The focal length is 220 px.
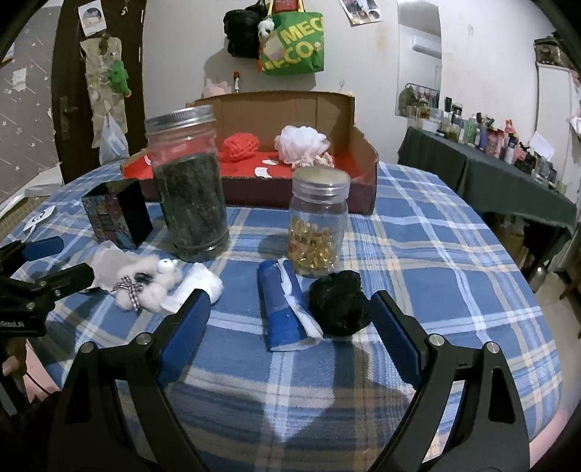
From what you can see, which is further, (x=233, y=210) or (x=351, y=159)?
(x=351, y=159)

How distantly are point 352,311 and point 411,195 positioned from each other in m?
0.259

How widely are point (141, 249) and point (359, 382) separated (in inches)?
8.91

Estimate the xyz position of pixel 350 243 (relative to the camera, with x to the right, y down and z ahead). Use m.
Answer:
(0.059, 0.011, 0.207)

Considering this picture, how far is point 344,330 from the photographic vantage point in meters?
0.118

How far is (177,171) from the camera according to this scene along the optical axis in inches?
5.63

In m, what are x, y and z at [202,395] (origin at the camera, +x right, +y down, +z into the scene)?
(-0.048, 0.091, 0.093)

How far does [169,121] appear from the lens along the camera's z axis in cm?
12.1

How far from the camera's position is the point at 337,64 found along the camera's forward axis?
997mm

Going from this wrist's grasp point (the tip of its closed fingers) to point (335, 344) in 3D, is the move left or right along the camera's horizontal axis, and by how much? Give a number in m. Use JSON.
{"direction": "right", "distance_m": 0.028}

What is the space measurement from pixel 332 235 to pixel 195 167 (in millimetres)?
111

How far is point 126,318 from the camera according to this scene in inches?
5.05

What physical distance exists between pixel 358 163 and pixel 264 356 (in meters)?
0.302

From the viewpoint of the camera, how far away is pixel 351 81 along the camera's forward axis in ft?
3.415

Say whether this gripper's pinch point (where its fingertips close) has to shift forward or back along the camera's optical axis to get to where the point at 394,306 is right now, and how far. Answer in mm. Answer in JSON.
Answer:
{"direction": "back", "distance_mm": 41}

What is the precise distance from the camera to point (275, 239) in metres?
0.214

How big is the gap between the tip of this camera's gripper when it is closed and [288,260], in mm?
46

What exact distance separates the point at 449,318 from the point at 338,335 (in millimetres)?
89

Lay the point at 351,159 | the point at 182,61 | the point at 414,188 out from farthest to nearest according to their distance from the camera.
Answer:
1. the point at 182,61
2. the point at 351,159
3. the point at 414,188

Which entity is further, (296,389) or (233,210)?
(233,210)

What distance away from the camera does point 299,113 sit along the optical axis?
1.391 feet

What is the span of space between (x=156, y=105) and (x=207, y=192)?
5.522 feet

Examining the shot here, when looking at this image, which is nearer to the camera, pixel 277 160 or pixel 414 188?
pixel 414 188

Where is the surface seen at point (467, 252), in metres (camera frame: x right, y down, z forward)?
(0.200, 0.023, 0.191)

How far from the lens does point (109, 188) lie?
0.175 meters

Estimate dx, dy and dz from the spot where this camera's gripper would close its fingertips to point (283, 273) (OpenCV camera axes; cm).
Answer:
(-0.5, -0.6, 2.9)

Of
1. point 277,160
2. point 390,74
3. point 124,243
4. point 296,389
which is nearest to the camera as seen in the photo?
point 296,389
